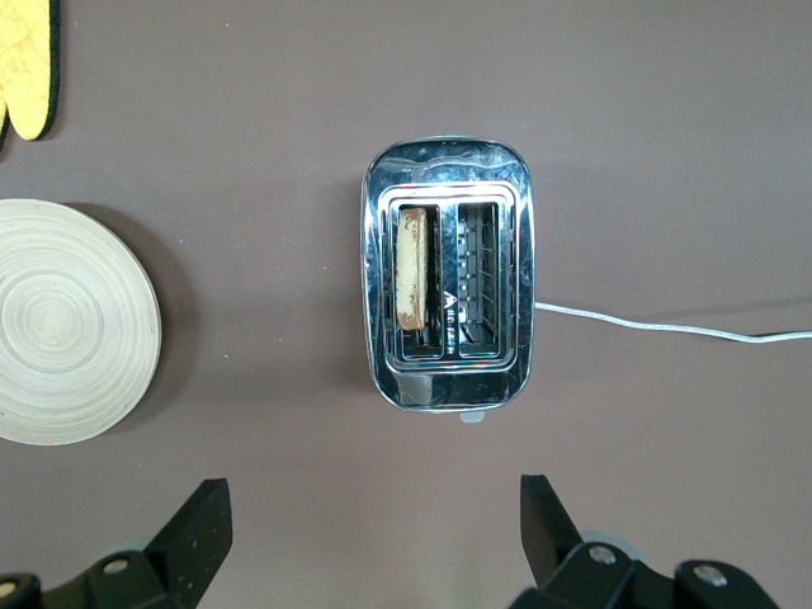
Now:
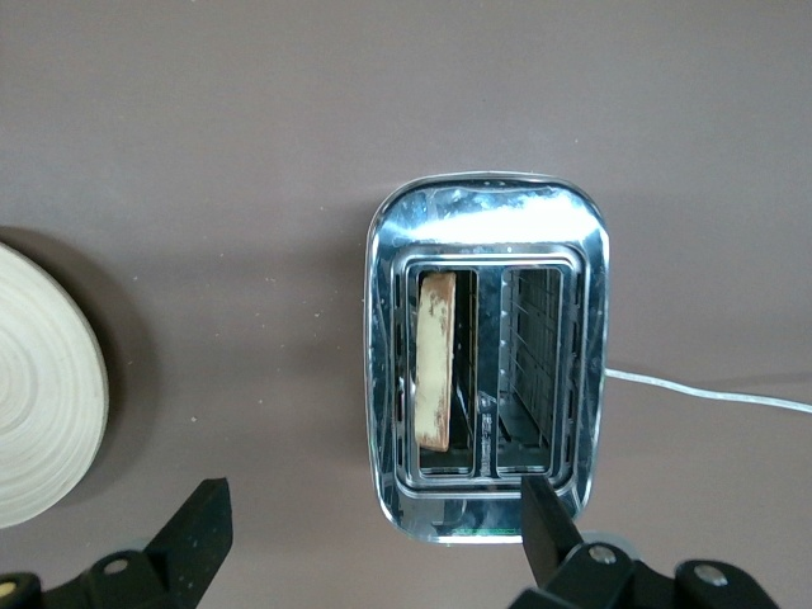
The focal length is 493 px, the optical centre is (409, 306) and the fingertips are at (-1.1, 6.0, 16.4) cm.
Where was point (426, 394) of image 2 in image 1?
[404, 282]
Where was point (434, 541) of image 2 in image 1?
[416, 411]
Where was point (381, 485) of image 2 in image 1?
[375, 368]
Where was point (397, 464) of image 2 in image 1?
[387, 351]
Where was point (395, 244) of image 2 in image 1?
[381, 186]
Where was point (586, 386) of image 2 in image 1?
[521, 287]
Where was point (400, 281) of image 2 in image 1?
[385, 214]
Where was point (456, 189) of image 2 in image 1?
[422, 147]
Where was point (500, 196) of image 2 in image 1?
[453, 151]
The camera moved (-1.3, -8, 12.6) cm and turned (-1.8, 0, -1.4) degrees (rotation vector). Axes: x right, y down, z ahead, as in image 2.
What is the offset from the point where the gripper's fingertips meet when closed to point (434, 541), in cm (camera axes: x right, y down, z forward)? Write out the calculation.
Same point in image 1: (416, 411)
Lens distortion: small
Corrected for the turn = (416, 411) rotated by (1.8, 0, 1.4) degrees = (414, 395)
Parallax in y = 395 - 541 = -146 px
Pixels from centre = 395 - 306 = 89 px
Depth = (focal length * move down - pixels from centre * move ahead) / parallax = (493 * (-8) - 89 * 12.6) / (-146) = (-3944 - 1121.4) / (-146) = -5065.4 / (-146) = 34.7 cm
Right of the camera ≈ 1.8 cm
Down from the camera ≈ 16.7 cm
Offset = (right, down, depth) - fingertips = (1.8, 16.7, 34.7) - (-1.1, 6.0, 16.4) = (2.9, 10.7, 18.3) cm
Between the fingers? no
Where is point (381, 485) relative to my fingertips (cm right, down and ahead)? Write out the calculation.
Same point in image 1: (375, 368)
Lens distortion: small
Corrected for the turn = (375, 368) rotated by (1.8, 0, 1.4) degrees = (374, 351)
Parallax in y = 351 - 485 = -134 px
Pixels from centre = 351 - 306 = 45 px
Depth = (focal length * move down - pixels from centre * move ahead) / parallax = (493 * (-8) - 45 * 12.6) / (-134) = (-3944 - 567) / (-134) = -4511 / (-134) = 33.7 cm
Right of the camera = (x - centre x) * depth / focal length = (381 - 409) * 33.7 / 493 = -1.9 cm
Down from the camera = (y - centre y) * depth / focal length = (485 - 306) * 33.7 / 493 = 12.2 cm
Offset = (right, down, depth) - fingertips = (-1.9, 12.2, 33.7) - (-1.1, 6.0, 16.4) = (-0.8, 6.2, 17.3) cm
Between the fingers? no
